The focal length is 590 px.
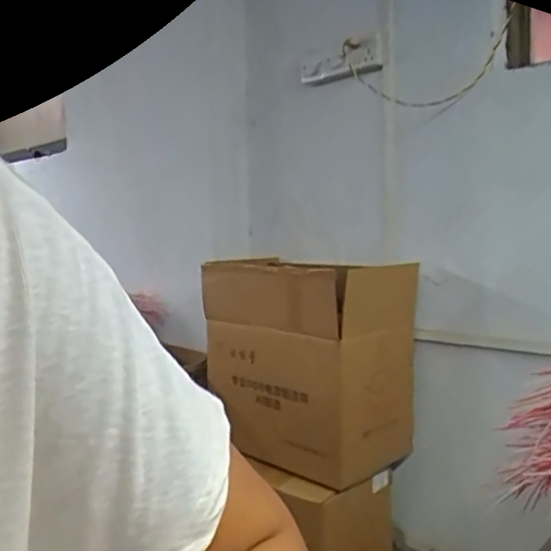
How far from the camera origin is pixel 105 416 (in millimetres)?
254

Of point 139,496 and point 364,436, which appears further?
point 364,436

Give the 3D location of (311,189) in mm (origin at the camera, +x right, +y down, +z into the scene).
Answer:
(106, -256, 1735)

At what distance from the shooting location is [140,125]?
188.1 centimetres

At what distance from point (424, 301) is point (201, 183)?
2.583ft

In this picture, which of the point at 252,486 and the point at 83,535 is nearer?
the point at 83,535

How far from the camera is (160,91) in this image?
1861mm

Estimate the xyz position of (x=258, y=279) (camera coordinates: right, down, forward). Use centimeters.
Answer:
(-4.1, 0.8, 140.1)

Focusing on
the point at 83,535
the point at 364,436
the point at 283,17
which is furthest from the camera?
the point at 283,17

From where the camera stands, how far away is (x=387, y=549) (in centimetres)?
155.5

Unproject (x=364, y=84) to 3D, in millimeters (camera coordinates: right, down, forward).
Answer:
(235, -506, 1554)

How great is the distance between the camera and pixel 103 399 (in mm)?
254

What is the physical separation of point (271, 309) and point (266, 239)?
50.8 cm

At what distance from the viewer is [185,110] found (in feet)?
6.115

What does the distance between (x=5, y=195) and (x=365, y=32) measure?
1.471 metres

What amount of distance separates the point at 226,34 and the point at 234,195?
1.615 ft

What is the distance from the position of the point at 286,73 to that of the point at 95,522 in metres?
1.648

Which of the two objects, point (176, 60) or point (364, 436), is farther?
point (176, 60)

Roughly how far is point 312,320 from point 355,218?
0.396 meters

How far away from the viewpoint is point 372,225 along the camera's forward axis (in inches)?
63.12

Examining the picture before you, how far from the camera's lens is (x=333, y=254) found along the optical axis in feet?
5.418

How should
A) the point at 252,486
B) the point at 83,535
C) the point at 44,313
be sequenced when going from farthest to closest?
the point at 252,486 → the point at 83,535 → the point at 44,313

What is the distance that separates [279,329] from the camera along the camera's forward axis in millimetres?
1380
